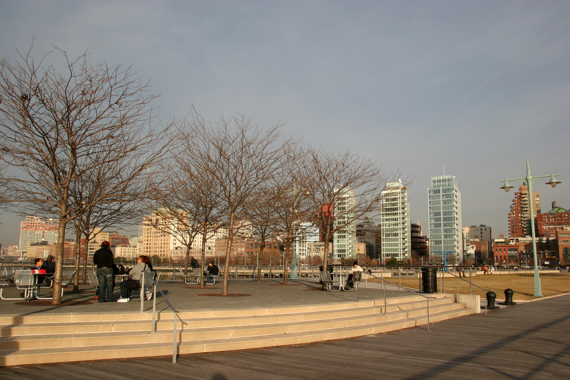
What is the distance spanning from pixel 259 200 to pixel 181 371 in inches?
415

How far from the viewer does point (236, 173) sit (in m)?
14.0

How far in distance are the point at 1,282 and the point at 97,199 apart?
291 inches

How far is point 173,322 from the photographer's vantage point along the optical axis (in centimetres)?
786

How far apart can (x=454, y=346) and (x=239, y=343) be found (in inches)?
185

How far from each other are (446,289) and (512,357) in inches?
701

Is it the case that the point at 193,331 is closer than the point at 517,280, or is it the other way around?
the point at 193,331

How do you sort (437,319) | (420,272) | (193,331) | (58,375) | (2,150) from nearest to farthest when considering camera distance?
(58,375) < (193,331) < (2,150) < (437,319) < (420,272)

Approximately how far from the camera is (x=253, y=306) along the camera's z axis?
10008 millimetres

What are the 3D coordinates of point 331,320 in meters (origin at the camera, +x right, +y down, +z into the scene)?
(1.17, 3.31, 9.96)

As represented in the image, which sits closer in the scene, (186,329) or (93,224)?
(186,329)

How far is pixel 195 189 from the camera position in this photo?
15922mm

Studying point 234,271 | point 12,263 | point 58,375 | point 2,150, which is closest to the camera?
point 58,375

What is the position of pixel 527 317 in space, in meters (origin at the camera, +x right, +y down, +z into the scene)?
(8.49, 4.46, 13.73)

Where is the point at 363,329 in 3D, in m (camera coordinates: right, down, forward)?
(1.93, 3.43, 9.65)

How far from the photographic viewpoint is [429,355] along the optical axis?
298 inches

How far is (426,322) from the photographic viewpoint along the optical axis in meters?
11.9

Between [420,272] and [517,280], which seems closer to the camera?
[420,272]

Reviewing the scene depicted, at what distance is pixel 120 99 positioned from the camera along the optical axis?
423 inches

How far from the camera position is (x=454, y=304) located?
1489 cm

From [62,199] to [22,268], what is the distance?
14.4 m

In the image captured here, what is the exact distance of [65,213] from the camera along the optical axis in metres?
9.95

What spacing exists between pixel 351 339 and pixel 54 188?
827 centimetres
